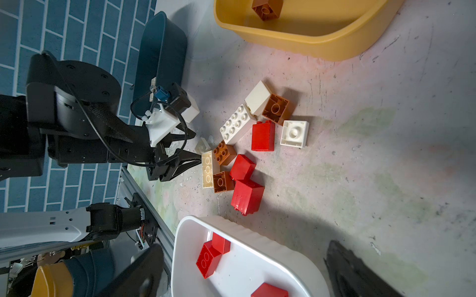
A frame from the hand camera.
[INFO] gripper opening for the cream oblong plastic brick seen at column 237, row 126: 0.038 metres.
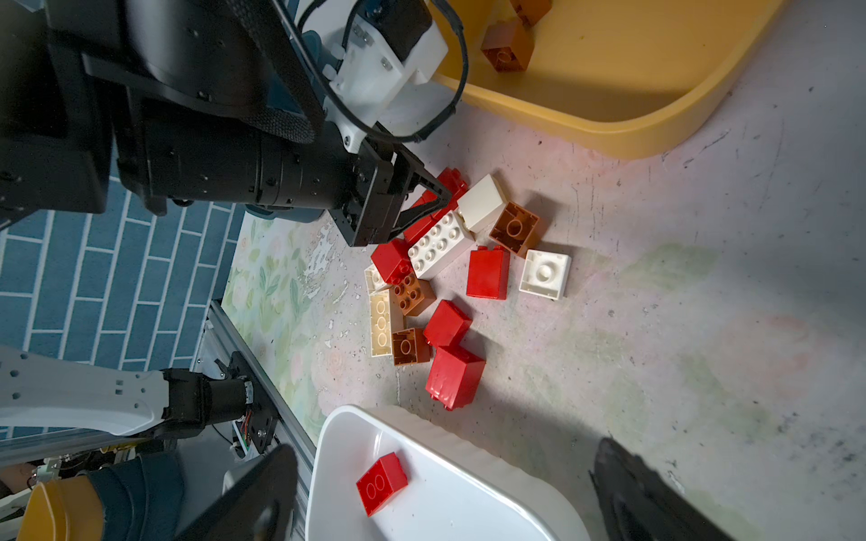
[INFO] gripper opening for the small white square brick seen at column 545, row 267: 0.033 metres.
